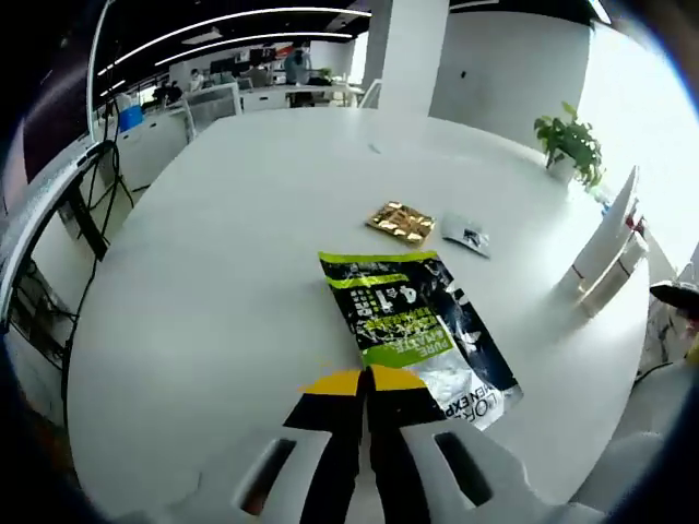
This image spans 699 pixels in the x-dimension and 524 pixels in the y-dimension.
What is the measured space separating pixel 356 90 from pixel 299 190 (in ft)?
7.977

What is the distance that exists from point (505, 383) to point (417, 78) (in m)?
3.108

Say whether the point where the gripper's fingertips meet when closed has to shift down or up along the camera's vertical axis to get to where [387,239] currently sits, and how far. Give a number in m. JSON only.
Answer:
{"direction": "up", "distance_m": 0.073}

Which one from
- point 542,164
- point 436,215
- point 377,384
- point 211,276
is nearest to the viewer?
point 377,384

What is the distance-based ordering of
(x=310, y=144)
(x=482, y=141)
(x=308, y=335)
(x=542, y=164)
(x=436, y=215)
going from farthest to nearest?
(x=542, y=164), (x=482, y=141), (x=310, y=144), (x=436, y=215), (x=308, y=335)

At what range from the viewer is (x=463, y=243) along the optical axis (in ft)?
0.771

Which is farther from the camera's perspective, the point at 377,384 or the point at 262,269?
the point at 262,269

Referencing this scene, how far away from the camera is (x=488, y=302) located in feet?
0.599

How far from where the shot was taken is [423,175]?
0.356m

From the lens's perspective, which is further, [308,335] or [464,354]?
[308,335]

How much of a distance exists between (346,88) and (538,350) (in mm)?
2631

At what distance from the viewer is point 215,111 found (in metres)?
1.214

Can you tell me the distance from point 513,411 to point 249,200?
13.49 inches

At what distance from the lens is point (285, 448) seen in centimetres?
5.0

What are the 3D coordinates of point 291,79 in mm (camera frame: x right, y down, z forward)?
(-967, -2791, 2615)

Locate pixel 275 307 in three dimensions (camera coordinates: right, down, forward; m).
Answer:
(-0.058, 0.033, 0.163)

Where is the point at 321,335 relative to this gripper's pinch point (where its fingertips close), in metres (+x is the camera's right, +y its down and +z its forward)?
(-0.020, 0.000, 0.027)

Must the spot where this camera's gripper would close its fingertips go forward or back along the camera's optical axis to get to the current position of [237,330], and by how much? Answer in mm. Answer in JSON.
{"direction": "forward", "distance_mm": 21}

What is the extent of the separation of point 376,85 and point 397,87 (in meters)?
1.124

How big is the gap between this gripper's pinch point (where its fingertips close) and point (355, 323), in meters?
0.018

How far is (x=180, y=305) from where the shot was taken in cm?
15.0

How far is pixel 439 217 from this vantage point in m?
0.268

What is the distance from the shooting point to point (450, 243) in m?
0.235

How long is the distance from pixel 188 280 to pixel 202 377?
93 millimetres

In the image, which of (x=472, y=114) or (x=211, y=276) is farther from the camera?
(x=472, y=114)

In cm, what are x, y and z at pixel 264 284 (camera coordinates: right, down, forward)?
(-7.2, 1.8, 17.6)

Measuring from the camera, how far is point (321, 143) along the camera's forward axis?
428 mm
